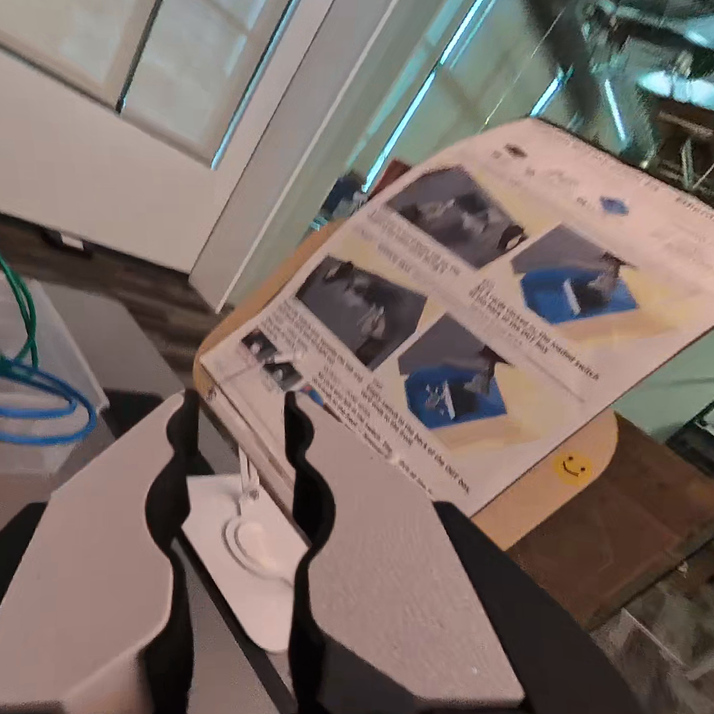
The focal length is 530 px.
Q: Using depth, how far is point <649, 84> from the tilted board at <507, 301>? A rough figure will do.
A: approximately 4739 mm
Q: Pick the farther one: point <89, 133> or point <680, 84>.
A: point <680, 84>
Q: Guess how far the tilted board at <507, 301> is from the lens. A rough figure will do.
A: approximately 471 mm
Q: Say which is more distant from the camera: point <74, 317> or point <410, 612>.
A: point <74, 317>
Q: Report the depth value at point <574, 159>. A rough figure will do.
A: approximately 579 mm
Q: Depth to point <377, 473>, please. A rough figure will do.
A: approximately 104 mm
